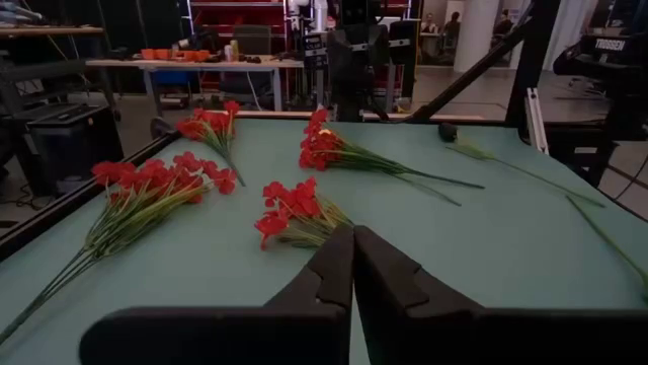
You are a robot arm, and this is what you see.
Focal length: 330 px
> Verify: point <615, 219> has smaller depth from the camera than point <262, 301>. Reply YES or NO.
NO
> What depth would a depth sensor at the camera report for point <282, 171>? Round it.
That's 0.53 meters.
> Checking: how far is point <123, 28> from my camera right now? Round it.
3.97 meters or so.
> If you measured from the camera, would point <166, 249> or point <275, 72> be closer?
The closer one is point <166, 249>.
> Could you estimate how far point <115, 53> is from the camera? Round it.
Its depth is about 3.05 meters.
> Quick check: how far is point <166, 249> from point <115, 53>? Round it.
Approximately 3.50 meters.
